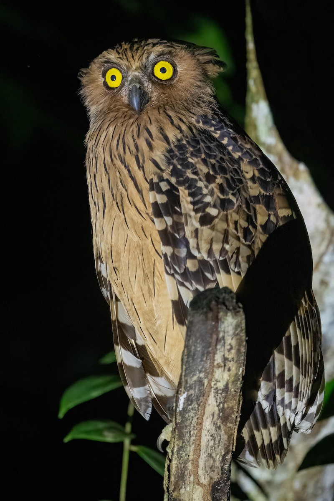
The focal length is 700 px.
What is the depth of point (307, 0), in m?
0.807
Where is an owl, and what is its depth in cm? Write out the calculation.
Position in the image: (196, 237)
Edges: (123, 45), (280, 463)
Apparent size = sqrt((280 - 123)^2 + (463 - 45)^2) = 447 px
Actual size: about 41.8 cm
Depth = focal length * actual size / apparent size = 700 * 41.8 / 447 = 65.5 cm
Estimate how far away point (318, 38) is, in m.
0.820
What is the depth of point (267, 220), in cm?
64.5
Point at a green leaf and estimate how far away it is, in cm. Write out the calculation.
Position in the image: (98, 431)
Edges: (70, 431), (135, 435)
Apparent size = sqrt((135 - 70)^2 + (435 - 431)^2) = 65 px
Actual size: about 6.8 cm
Depth = focal length * actual size / apparent size = 700 * 6.8 / 65 = 73.2 cm
